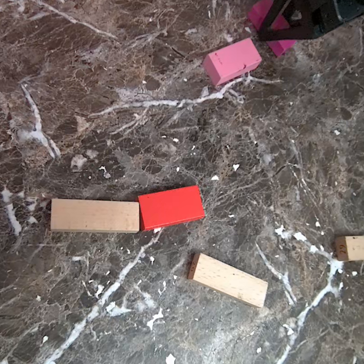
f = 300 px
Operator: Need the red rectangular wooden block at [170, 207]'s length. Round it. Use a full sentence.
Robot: From one end to the other, the red rectangular wooden block at [170, 207] is roughly 0.06 m.
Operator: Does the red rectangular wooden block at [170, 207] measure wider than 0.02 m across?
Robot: yes
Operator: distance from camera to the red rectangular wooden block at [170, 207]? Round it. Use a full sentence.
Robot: The depth at the red rectangular wooden block at [170, 207] is 0.28 m.
